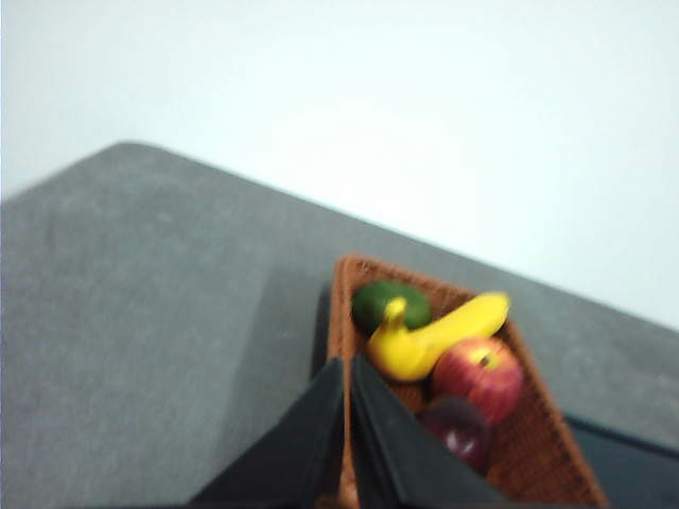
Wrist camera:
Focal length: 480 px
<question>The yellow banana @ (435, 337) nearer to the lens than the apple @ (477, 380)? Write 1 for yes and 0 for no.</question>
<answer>0</answer>
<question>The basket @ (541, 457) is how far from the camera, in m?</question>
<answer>Depth: 0.363 meters.</answer>
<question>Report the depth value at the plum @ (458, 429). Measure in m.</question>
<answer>The plum @ (458, 429) sits about 0.316 meters away.</answer>
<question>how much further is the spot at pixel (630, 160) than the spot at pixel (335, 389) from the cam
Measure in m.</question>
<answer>0.651 meters farther.</answer>
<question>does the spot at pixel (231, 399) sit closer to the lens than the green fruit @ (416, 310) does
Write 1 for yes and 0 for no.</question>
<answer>1</answer>
